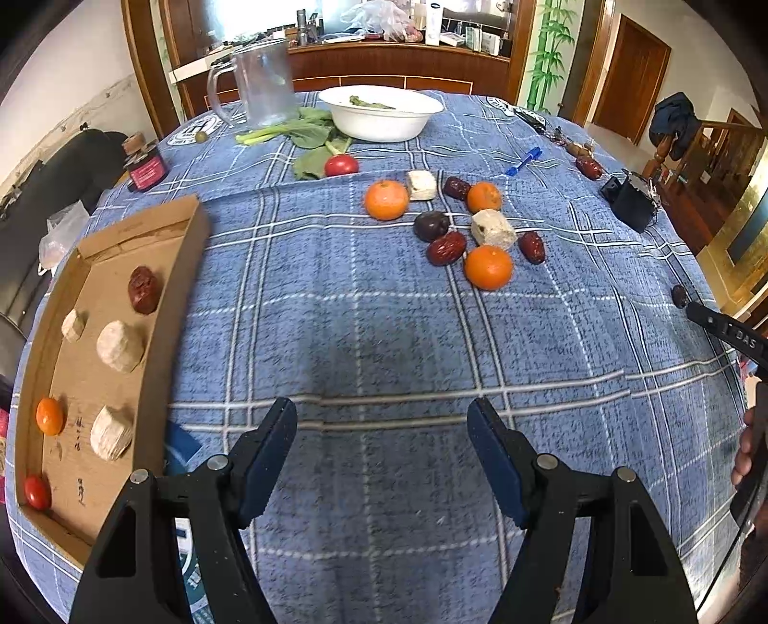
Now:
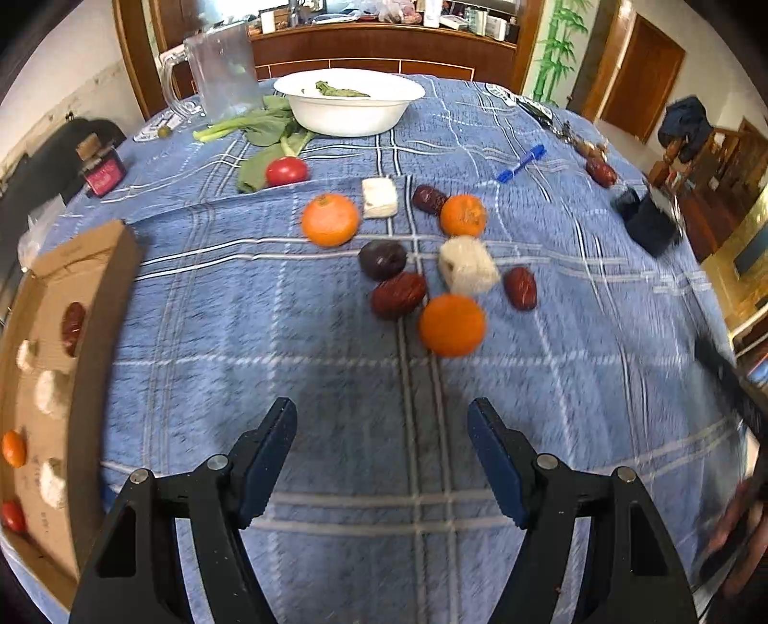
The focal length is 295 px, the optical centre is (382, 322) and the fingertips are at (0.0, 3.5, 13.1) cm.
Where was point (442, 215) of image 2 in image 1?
[469, 197]
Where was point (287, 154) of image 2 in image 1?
[336, 153]
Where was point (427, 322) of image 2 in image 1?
[470, 265]
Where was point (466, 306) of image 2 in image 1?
[499, 252]
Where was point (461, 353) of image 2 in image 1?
[496, 288]
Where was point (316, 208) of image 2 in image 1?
[378, 188]
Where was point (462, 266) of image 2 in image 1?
[490, 228]
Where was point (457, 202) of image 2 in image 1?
[479, 187]
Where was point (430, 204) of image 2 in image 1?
[459, 190]
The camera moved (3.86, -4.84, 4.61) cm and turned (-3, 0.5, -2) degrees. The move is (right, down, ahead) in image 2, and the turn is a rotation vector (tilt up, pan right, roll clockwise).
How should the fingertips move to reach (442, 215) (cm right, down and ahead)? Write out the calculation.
Match in image 1: (469, 197)
Lens distortion: too large to triangulate
Estimated depth ~ 18.2 cm
Right of the camera ~ 4.0 cm
Down from the camera ~ -7.1 cm
Offset = (right, down, depth) - fingertips = (4.0, -7.1, 18.2) - (0.0, 3.5, 13.1) = (4.0, -10.6, 5.1) cm
If I closed now, would that point be between the fingertips? no
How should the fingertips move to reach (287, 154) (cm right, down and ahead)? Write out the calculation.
Match in image 1: (336, 153)
Lens distortion: too large to triangulate
Estimated depth ~ 22.4 cm
Right of the camera ~ -8.5 cm
Down from the camera ~ -15.1 cm
Offset = (right, down, depth) - fingertips = (-8.5, -15.1, 22.4) - (0.0, 3.5, 13.1) = (-8.5, -18.6, 9.3) cm
If I closed now, would that point be between the fingertips? no
